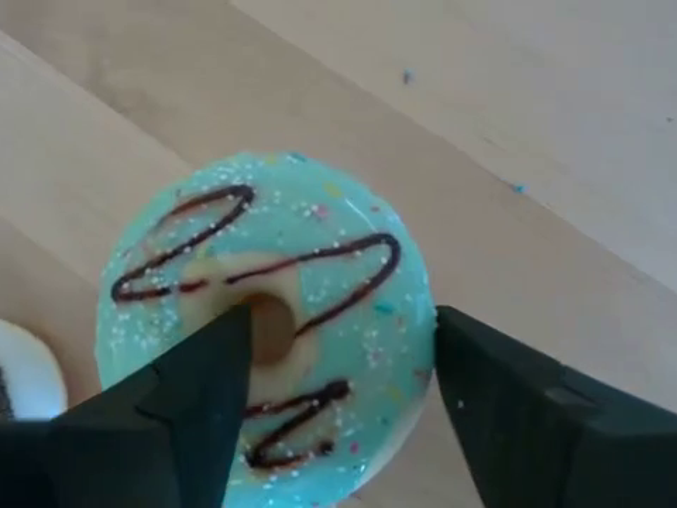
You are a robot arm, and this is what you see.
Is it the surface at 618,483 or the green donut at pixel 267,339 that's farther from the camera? The green donut at pixel 267,339
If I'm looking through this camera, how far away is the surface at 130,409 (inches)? 2.3 in
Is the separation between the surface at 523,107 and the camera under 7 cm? No
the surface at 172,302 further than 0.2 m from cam No
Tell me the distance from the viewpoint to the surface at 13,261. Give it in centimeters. 12.8 cm
